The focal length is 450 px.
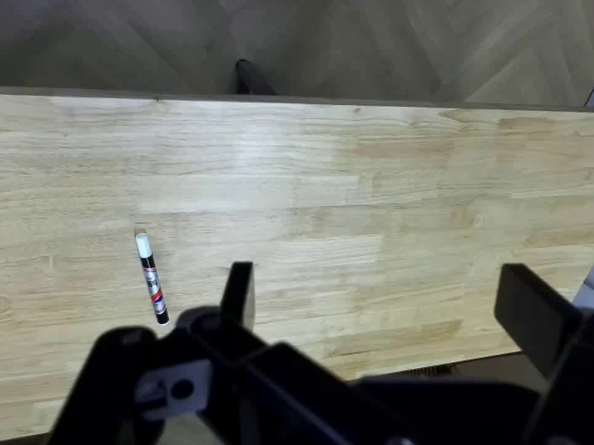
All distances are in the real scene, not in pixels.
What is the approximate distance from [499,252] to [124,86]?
892mm

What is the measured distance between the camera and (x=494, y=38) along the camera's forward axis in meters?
1.284

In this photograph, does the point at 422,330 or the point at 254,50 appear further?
the point at 254,50

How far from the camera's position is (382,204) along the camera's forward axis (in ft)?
2.094

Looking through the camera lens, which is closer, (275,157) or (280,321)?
(275,157)

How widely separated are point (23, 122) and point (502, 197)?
2.094 ft

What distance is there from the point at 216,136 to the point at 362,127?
0.594 feet

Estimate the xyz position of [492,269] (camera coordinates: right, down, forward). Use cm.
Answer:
(33.6, 8.0, 78.3)

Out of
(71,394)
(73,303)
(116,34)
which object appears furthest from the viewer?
(116,34)

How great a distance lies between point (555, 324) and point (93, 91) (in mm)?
469

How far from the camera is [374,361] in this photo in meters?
0.824

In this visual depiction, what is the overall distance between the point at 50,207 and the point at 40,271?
89 mm

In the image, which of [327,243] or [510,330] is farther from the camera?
[327,243]

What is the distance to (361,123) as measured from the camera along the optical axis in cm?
55.9

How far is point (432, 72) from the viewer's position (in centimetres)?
128.6

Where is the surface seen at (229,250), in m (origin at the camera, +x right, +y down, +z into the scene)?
(-0.090, 0.037, 0.604)

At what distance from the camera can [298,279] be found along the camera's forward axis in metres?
0.668

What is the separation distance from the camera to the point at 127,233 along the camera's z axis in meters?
0.546

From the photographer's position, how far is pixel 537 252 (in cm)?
79.4

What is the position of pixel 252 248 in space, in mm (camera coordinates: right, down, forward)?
(-60, 36, 614)

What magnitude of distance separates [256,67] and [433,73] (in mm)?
512

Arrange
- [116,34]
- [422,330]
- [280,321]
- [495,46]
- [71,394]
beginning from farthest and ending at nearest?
[495,46] → [116,34] → [422,330] → [280,321] → [71,394]

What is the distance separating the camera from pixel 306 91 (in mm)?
1210
